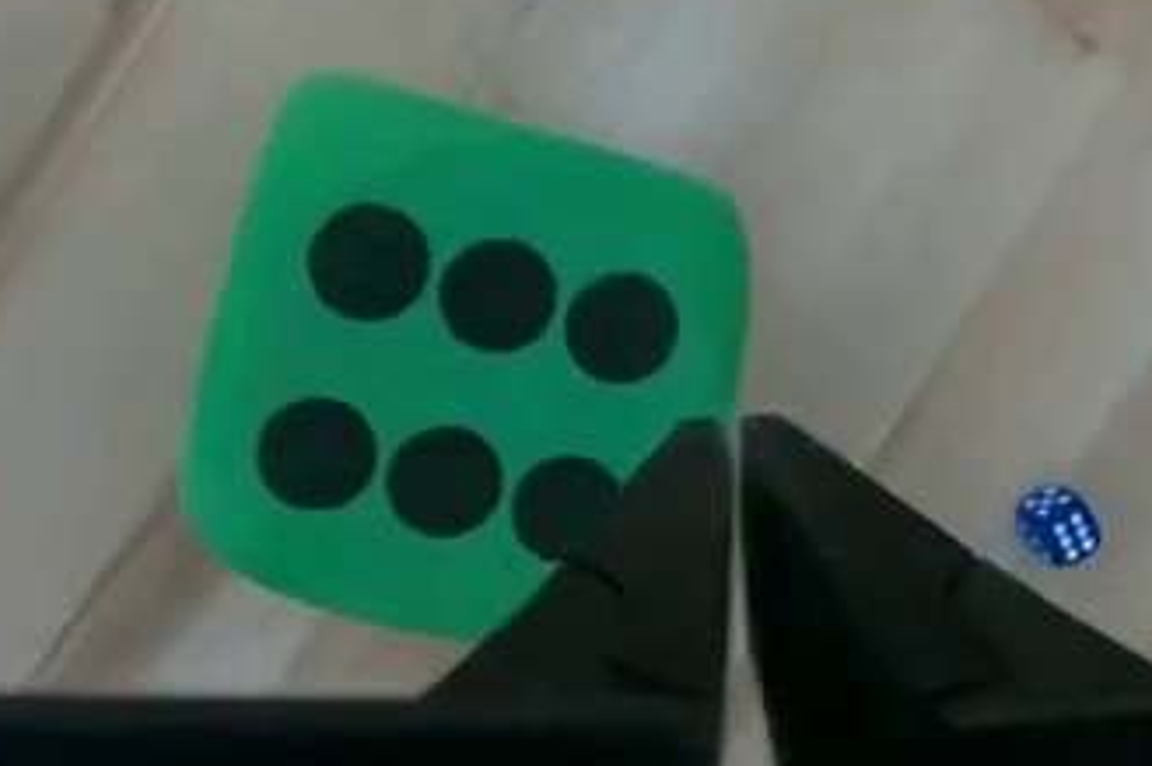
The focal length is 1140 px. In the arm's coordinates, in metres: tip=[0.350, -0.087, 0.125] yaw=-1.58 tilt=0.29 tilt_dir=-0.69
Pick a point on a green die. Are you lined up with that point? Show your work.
Green die: pixel (477, 330)
Going straight down, the gripper lands at: (630, 342)
Offset right in the image ≈ -0.022 m
Offset up in the image ≈ 0.003 m
Image right, in the arm's axes = (cos(yaw), sin(yaw)) = (cos(-1.58), sin(-1.58)) = (-0.009, -1.000)
Image up, in the arm's axes = (-sin(yaw), cos(yaw)) = (1.000, -0.009)
Move = offset right * image right + offset up * image up = -0.022 * (-0.009, -1.000) + 0.003 * (1.000, -0.009) = (0.003, 0.022) m
New position = tip + move = (0.350, -0.087) + (0.003, 0.022) = (0.353, -0.065) m
Distance to move = sqrt(0.003^2 + 0.022^2) = 0.022 m
Lined up (within 0.02 m)? 0.022 >= 0.02, so no
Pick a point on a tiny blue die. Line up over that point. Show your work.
Tiny blue die: pixel (1055, 515)
Going straight down, the gripper lands at: (630, 342)
Offset right in the image ≈ 0.113 m
Offset up in the image ≈ -0.060 m
Image right, in the arm's axes = (cos(yaw), sin(yaw)) = (cos(-1.58), sin(-1.58)) = (-0.009, -1.000)
Image up, in the arm's axes = (-sin(yaw), cos(yaw)) = (1.000, -0.009)
Move = offset right * image right + offset up * image up = 0.113 * (-0.009, -1.000) + (-0.060) * (1.000, -0.009) = (-0.061, -0.112) m
New position = tip + move = (0.350, -0.087) + (-0.061, -0.112) = (0.289, -0.199) m
Distance to move = sqrt((-0.061)^2 + (-0.112)^2) = 0.128 m
Lined up before the move (within 0.02 m)? 0.128 >= 0.02, so no
